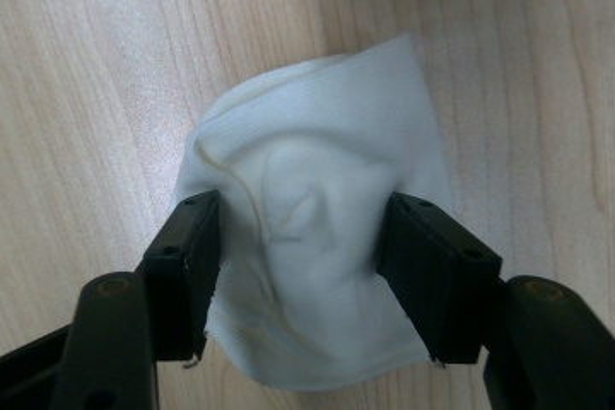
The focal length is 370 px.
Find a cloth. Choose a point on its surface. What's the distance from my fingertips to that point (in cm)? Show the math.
Where the fingertips would meet: at (295, 233), depth ≈ 11.2 cm
Cloth: at (315, 140), depth ≈ 9.2 cm
Ahead = object depth - fingertip depth = 9.2 - 11.2 = -2.0 cm
Right of the fingertips ≈ 0.3 cm
Down from the fingertips ≈ -2.4 cm
Distance = sqrt(ahead^2 + right^2 + down^2) = sqrt((-2.0)^2 + 0.3^2 + (-2.4)^2) = 3.1 cm
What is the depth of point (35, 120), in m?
0.12
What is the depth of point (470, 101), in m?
0.11
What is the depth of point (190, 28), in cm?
10.8
